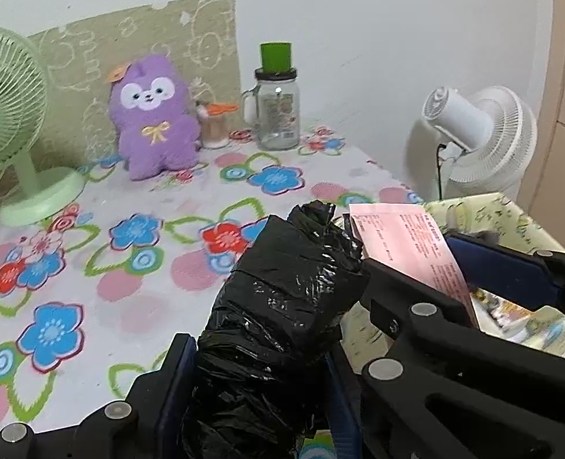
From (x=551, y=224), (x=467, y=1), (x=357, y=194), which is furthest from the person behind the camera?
(x=551, y=224)

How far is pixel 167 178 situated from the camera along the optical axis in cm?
54.7

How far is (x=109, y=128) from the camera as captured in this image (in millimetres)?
613

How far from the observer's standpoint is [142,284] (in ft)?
1.164

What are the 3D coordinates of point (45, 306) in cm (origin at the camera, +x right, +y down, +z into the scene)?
(-26.0, 8.3, 32.3)

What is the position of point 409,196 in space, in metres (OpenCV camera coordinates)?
(0.185, -0.049, 0.494)

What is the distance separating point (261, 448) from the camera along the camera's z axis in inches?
3.11

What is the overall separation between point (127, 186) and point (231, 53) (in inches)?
12.81

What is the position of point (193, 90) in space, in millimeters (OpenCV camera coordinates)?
(-168, -271, 639)

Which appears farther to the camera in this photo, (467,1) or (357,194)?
(467,1)

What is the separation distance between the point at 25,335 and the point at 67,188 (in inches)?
11.77

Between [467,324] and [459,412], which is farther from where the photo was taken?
[467,324]

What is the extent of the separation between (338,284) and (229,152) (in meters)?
0.551

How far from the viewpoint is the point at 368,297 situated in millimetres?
116

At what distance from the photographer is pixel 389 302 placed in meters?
0.102

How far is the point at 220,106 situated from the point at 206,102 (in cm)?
8.7

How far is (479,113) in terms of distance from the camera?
696mm

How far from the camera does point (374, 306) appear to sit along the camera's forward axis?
4.14 inches

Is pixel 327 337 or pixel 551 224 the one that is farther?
pixel 551 224

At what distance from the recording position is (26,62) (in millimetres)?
334

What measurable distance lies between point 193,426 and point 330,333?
4.6cm

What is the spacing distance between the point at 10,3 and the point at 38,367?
60.8 centimetres

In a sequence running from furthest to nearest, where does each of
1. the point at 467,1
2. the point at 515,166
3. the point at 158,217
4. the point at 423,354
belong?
1. the point at 467,1
2. the point at 515,166
3. the point at 158,217
4. the point at 423,354
